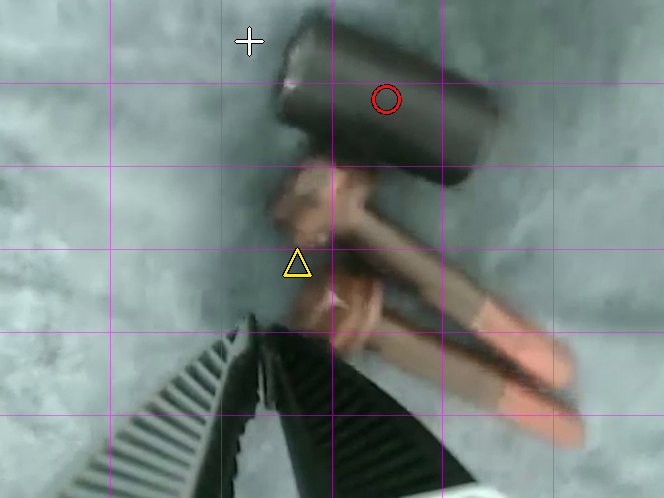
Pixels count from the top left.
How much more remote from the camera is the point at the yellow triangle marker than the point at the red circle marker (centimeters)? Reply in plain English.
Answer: The point at the yellow triangle marker is farther by 2.3 centimetres.
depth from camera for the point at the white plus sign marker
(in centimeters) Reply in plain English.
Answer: That's 10.7 centimetres.
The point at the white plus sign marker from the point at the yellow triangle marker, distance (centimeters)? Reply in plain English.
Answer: My estimate is 4.8 centimetres.
